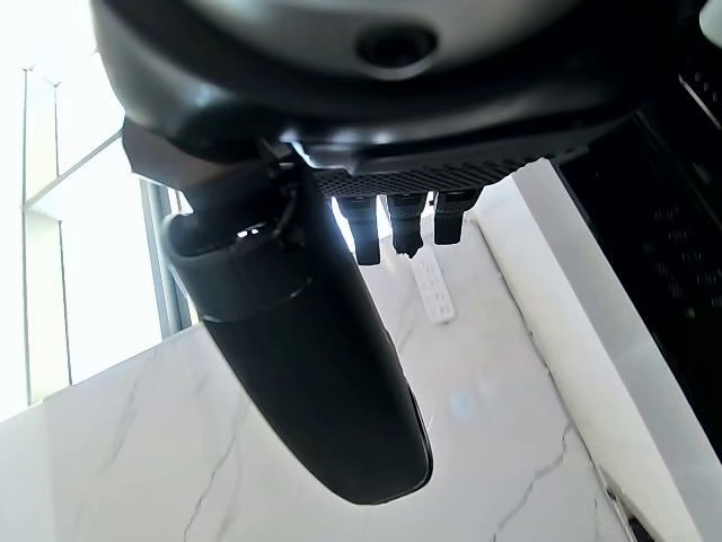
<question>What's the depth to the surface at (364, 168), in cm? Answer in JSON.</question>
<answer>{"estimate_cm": 7}</answer>
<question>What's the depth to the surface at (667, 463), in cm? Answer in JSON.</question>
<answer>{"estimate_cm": 30}</answer>
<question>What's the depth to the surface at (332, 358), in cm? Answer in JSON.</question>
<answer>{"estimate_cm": 7}</answer>
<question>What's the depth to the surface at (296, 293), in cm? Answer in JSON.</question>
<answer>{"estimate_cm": 6}</answer>
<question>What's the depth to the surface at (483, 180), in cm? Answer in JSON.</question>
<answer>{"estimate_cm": 8}</answer>
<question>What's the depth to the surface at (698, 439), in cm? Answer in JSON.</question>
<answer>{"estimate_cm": 29}</answer>
